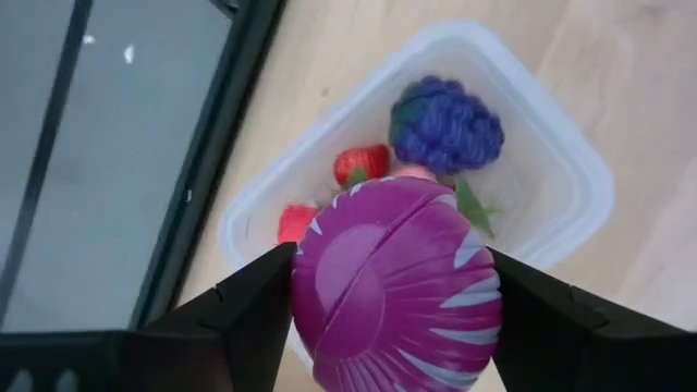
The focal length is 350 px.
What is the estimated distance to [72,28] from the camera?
3.911ft

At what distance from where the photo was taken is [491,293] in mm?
77

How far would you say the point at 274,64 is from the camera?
226mm

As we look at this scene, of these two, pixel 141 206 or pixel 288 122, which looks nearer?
pixel 288 122

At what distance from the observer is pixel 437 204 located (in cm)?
8.3

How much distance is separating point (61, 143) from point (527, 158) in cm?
158.2

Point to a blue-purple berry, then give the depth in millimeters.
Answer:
(447, 123), 166 millimeters

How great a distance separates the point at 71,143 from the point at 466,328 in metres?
1.59

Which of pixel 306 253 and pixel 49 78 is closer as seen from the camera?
pixel 306 253

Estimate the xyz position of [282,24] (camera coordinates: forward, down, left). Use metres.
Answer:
(0.223, -0.111, 0.044)

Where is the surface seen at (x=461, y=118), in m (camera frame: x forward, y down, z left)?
(0.166, -0.038, -0.052)

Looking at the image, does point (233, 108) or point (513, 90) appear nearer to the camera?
point (513, 90)

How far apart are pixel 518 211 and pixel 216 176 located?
0.19 m

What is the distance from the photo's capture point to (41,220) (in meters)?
1.33

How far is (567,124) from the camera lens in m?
0.15

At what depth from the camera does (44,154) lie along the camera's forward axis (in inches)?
50.83

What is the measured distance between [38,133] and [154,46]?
22.94 inches

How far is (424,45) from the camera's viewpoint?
0.528ft

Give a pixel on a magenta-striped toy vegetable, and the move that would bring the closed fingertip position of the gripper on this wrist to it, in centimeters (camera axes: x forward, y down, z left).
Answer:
(394, 285), offset (-3.4, -0.1, 0.1)
